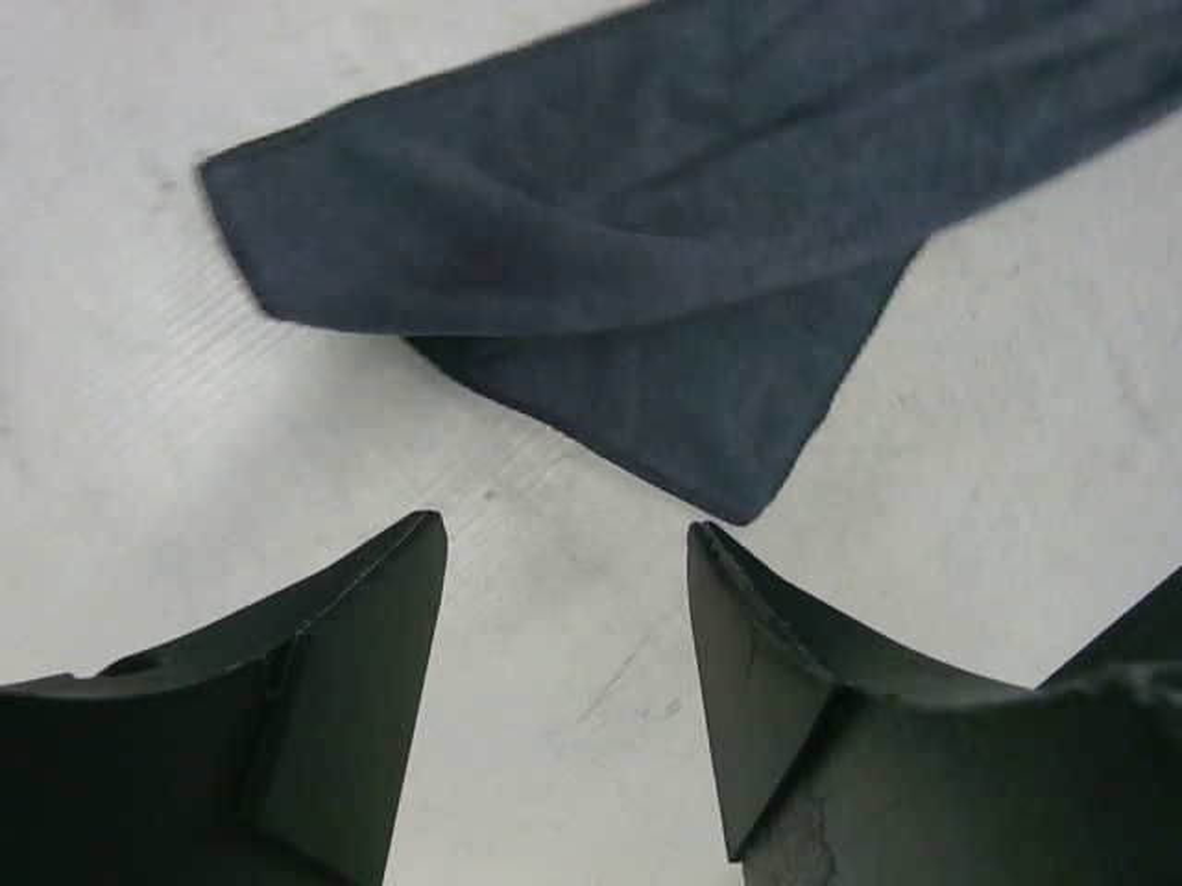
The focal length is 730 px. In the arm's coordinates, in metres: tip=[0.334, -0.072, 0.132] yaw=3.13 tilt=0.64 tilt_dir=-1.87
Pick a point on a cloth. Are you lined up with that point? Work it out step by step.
Cloth: pixel (647, 222)
Spot straight below the gripper: (509, 409)
Error right in the image ~ 0.050 m
Error up in the image ~ 0.065 m
Image right, in the arm's axes = (cos(yaw), sin(yaw)) = (cos(3.13), sin(3.13)) = (-1.000, 0.012)
Image up, in the arm's axes = (-sin(yaw), cos(yaw)) = (-0.012, -1.000)
Move = error right * image right + error up * image up = 0.050 * (-1.000, 0.012) + 0.065 * (-0.012, -1.000) = (-0.051, -0.064) m
Target = tip + move = (0.334, -0.072) + (-0.051, -0.064) = (0.283, -0.136) m
Length of the move = sqrt((-0.051)**2 + (-0.064)**2) = 0.082 m
Lined up (within 0.02 m)? 0.082 >= 0.02, so no
